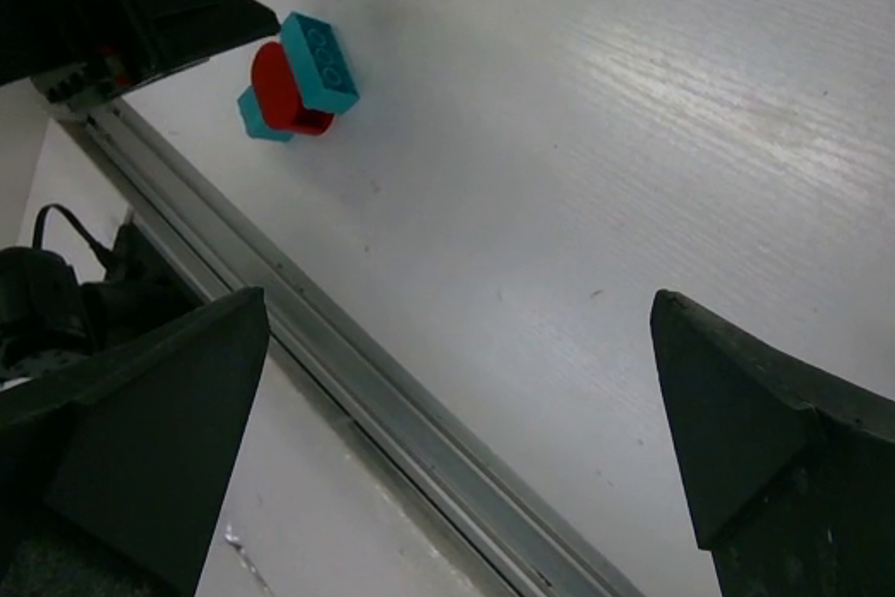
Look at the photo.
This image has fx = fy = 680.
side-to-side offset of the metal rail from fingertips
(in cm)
right 4.8
